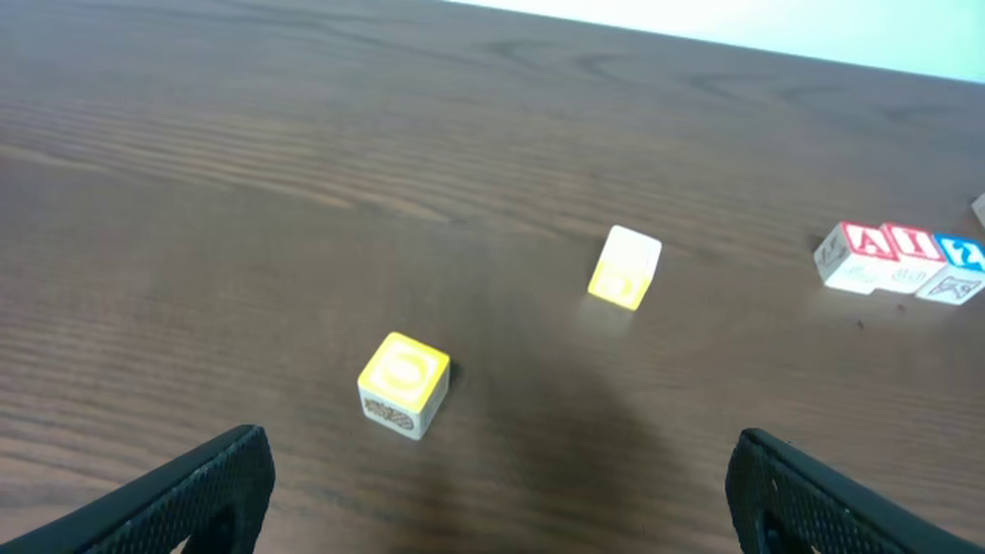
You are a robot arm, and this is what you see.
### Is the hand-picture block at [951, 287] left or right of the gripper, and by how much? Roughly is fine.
11 in to the right

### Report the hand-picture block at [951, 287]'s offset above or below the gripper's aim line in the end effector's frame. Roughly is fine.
3 in down

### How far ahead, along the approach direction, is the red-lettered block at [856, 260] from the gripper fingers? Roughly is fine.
about 8 in

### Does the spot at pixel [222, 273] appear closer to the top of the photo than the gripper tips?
yes

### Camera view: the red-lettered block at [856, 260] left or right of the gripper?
right

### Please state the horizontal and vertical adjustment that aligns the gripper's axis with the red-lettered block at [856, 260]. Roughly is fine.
9 in to the right, 2 in down

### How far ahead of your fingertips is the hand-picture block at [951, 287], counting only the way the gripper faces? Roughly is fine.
about 8 in

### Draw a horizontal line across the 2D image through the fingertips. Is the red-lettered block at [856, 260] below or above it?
above

